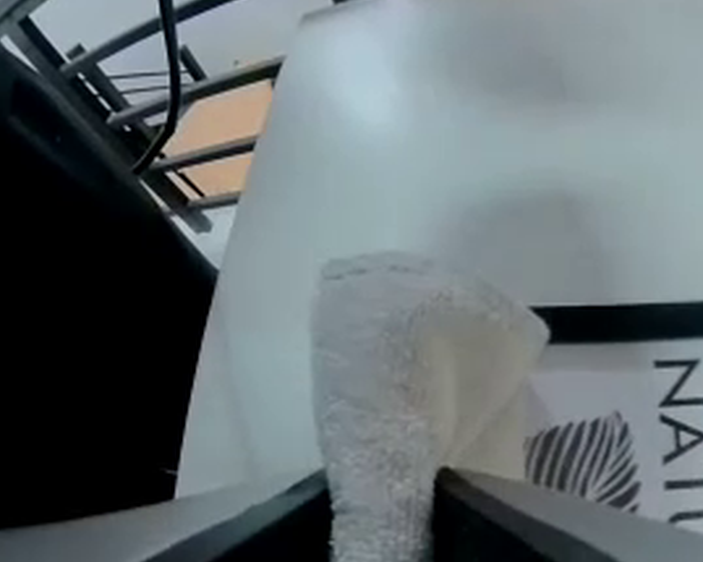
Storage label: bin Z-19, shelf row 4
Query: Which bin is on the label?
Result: The label says bin Z-19.
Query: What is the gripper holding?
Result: It is holding a white, fluffy cloth.
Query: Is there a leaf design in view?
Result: Yes, a dark striped leaf.
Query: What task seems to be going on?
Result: Handling a cloth over a table
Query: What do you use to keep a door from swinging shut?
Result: A doorstop
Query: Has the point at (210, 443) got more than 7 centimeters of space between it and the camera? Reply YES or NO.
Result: YES
